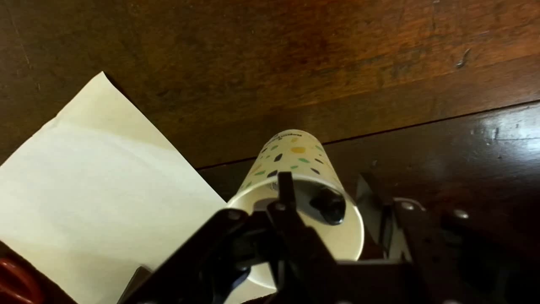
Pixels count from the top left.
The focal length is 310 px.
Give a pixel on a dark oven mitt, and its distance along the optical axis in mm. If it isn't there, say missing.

missing

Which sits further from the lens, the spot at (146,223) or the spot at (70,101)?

The spot at (146,223) is the farther one.

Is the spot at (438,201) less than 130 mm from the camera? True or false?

False

